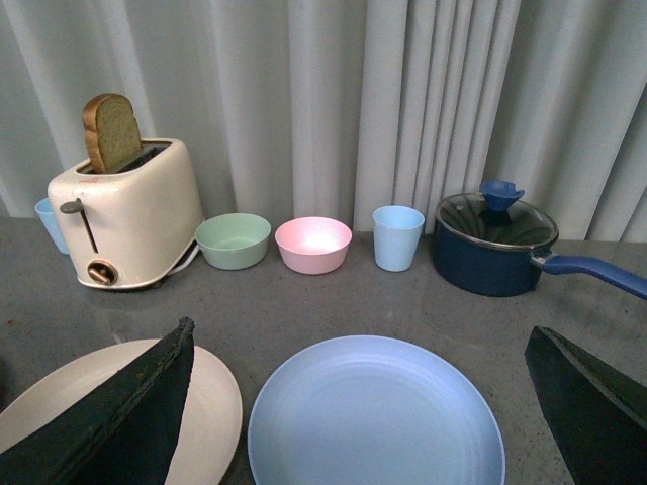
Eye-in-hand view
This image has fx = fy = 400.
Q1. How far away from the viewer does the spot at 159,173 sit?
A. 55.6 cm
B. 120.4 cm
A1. A

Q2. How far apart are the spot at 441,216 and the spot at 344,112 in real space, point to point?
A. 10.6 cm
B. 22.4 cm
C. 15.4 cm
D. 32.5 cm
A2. B

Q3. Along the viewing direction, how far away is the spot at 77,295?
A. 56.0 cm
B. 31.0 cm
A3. A

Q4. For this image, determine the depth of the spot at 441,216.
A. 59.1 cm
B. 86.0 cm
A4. A

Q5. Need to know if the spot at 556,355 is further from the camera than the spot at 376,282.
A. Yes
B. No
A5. B

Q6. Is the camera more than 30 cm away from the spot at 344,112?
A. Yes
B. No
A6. A

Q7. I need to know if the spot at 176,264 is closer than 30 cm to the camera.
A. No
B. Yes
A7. A

